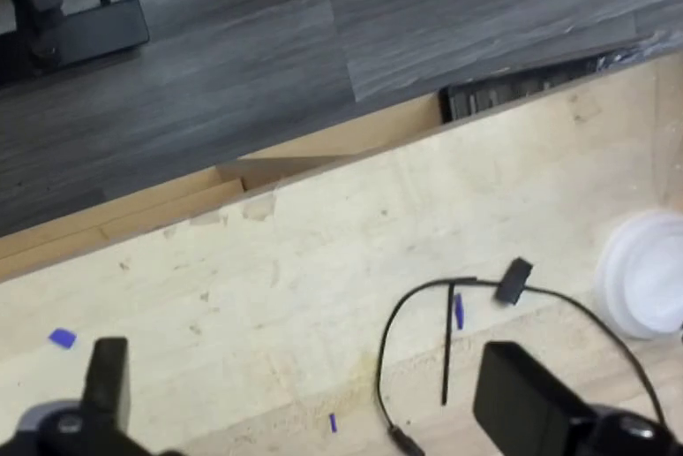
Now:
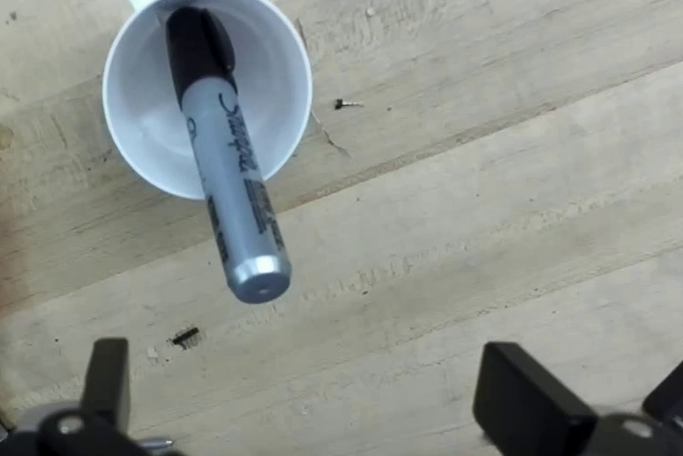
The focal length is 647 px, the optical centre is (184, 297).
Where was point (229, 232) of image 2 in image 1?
out of view
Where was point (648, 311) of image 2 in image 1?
out of view
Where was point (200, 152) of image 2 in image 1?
out of view
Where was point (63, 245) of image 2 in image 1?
out of view
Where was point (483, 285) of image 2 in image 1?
out of view
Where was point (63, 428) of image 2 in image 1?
on the gripper
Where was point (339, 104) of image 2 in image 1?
out of view
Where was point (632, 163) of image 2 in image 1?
out of view
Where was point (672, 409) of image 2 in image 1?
out of view
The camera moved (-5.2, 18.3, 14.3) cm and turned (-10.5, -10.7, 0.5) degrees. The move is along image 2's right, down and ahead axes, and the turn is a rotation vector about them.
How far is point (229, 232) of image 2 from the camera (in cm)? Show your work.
In image 1: out of view, so can't triangulate
Estimated depth ≈ 20.4 cm
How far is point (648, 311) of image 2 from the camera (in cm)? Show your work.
In image 1: out of view, so can't triangulate
Estimated depth ≈ 34.3 cm
